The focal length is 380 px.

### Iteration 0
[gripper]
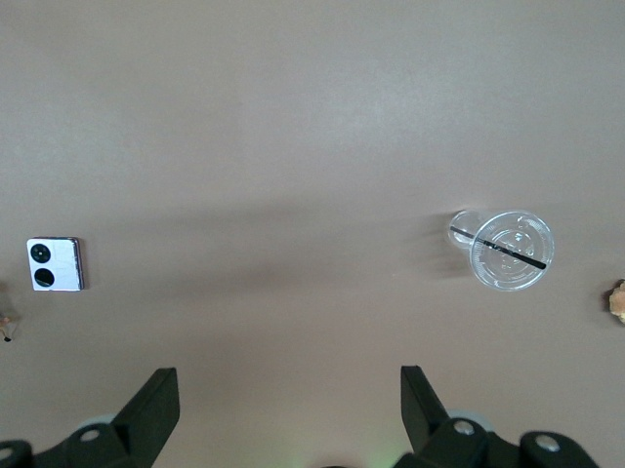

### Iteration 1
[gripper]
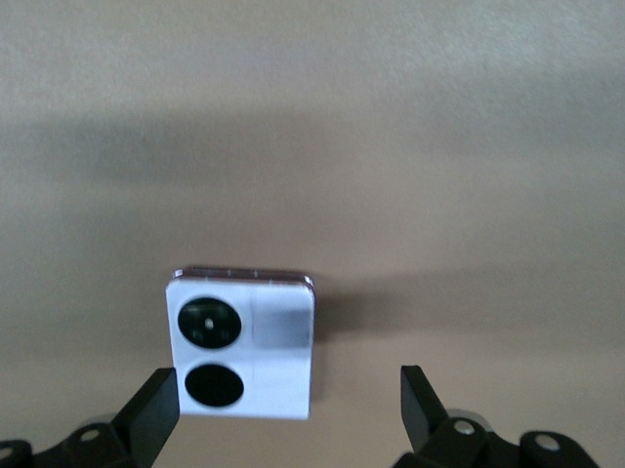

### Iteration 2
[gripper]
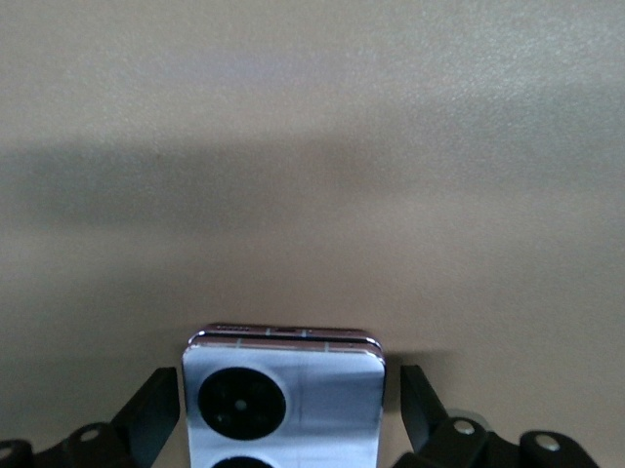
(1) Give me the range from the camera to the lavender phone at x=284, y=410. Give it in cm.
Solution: Roughly 13.1 cm.
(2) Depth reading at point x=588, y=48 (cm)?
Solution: Roughly 11.4 cm.
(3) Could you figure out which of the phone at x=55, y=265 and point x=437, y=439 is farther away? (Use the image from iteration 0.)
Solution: The phone at x=55, y=265.
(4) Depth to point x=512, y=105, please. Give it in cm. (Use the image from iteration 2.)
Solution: Roughly 11.9 cm.
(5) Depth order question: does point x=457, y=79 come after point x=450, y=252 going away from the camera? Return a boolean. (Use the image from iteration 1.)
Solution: False
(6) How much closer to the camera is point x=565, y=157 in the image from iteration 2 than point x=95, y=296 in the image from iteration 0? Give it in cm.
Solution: 48.9 cm.
